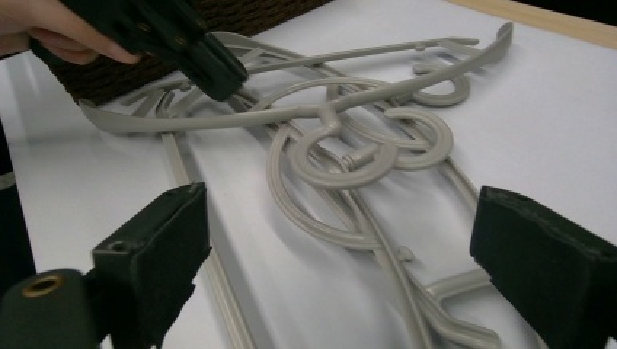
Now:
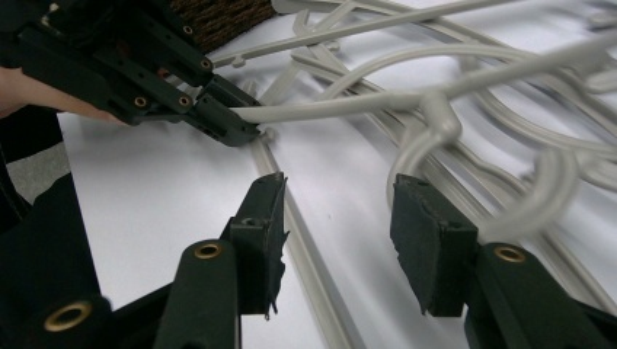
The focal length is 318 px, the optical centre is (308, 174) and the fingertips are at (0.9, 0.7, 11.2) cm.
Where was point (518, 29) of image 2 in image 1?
[372, 73]
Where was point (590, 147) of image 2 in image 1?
[399, 142]
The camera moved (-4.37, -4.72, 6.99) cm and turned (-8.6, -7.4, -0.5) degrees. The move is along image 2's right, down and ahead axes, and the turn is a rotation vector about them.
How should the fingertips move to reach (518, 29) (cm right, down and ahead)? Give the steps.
In image 1: (372, 73)
Lens distortion: small
With the camera's turn undone = (372, 73) rotated by (8.6, 7.4, 0.5) degrees = (423, 13)
Shift in x = 423 − 518 = -95 px
Pixels from centre = 423 − 308 = 115 px
Depth = (focal length × move right − pixels from centre × move ahead) ÷ shift = (318 × (-4.37) − 115 × 6.99) ÷ (-95) = (-1389.66 − 803.85) ÷ (-95) = -2193.51 ÷ (-95) = 23.1 cm
Right of the camera ≈ 15.5 cm
Down from the camera ≈ -10.7 cm
Offset = (right, down, depth) − fingertips = (15.5, -10.7, 23.1) − (0.9, 0.7, 11.2) = (14.6, -11.4, 11.9) cm
Between the fingers? no
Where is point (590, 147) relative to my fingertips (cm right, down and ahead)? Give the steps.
In image 1: (399, 142)
Lens distortion: small
With the camera's turn undone = (399, 142) rotated by (8.6, 7.4, 0.5) degrees = (449, 91)
Shift in x = 449 − 590 = -141 px
Pixels from centre = 449 − 308 = 141 px
Depth = (focal length × move right − pixels from centre × move ahead) ÷ shift = (318 × (-4.37) − 141 × 6.99) ÷ (-141) = (-1389.66 − 985.59) ÷ (-141) = -2375.25 ÷ (-141) = 16.8 cm
Right of the camera ≈ 15.1 cm
Down from the camera ≈ -1.4 cm
Offset = (right, down, depth) − fingertips = (15.1, -1.4, 16.8) − (0.9, 0.7, 11.2) = (14.2, -2.1, 5.6) cm
Between the fingers? no
